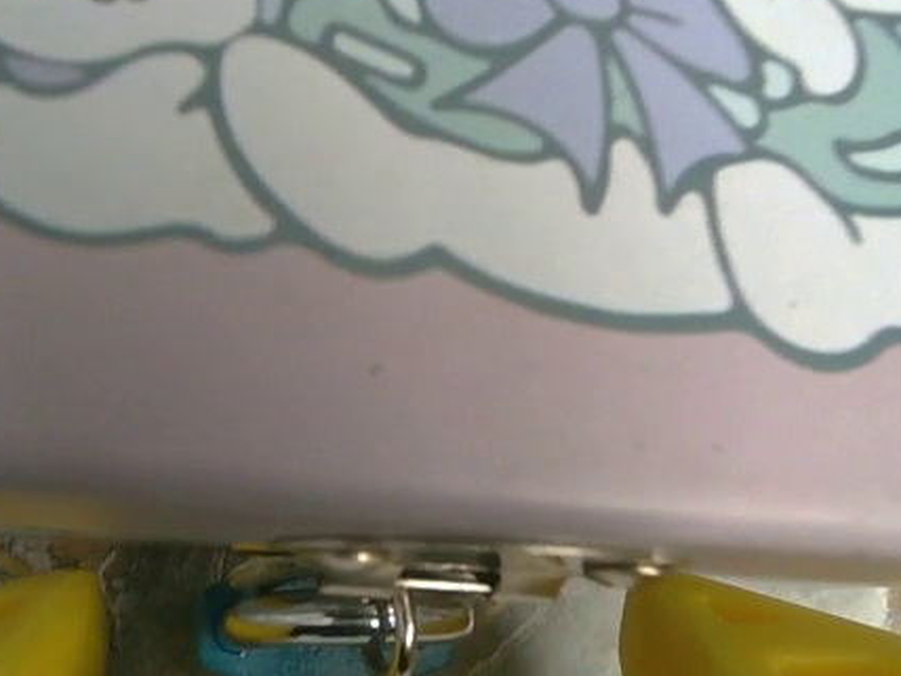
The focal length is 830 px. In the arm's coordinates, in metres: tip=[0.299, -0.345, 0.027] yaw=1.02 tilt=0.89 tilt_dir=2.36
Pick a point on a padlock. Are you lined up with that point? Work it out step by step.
Padlock: pixel (331, 632)
Spot straight below the gripper: (353, 611)
Offset right in the image ≈ -0.001 m
Offset up in the image ≈ -0.002 m
Image right, in the arm's axes = (cos(yaw), sin(yaw)) = (cos(1.02), sin(1.02)) = (0.523, 0.852)
Image up, in the arm's axes = (-sin(yaw), cos(yaw)) = (-0.852, 0.523)
Move = offset right * image right + offset up * image up = -0.001 * (0.523, 0.852) + (-0.002) * (-0.852, 0.523) = (0.001, -0.002) m
Target = tip + move = (0.299, -0.345) + (0.001, -0.002) = (0.300, -0.347) m
Distance to move = sqrt(0.001^2 + (-0.002)^2) = 0.002 m
Lined up (within 0.02 m)? 0.002 < 0.02, so yes
